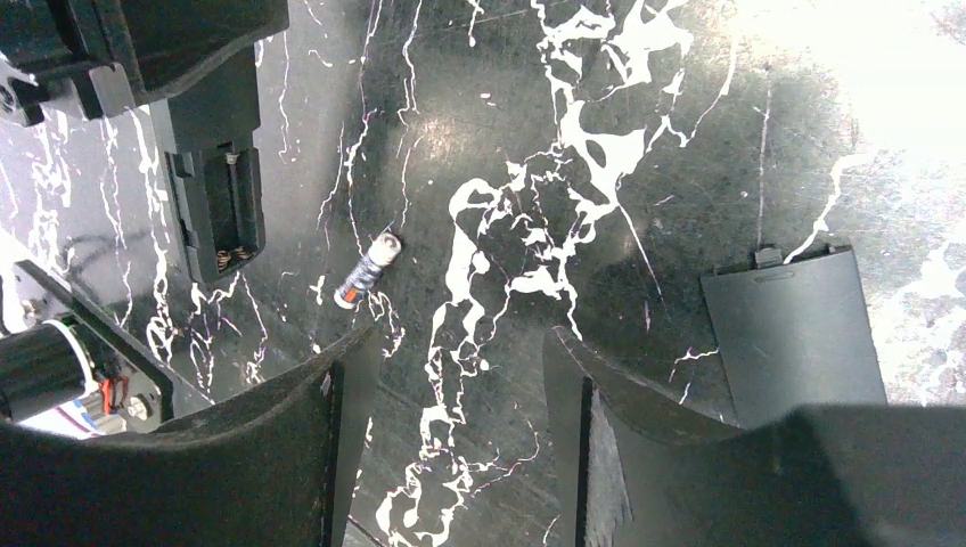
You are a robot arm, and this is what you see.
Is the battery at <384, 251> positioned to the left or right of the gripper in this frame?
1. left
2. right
1.

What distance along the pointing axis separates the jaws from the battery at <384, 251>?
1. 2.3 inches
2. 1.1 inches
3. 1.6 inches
1.

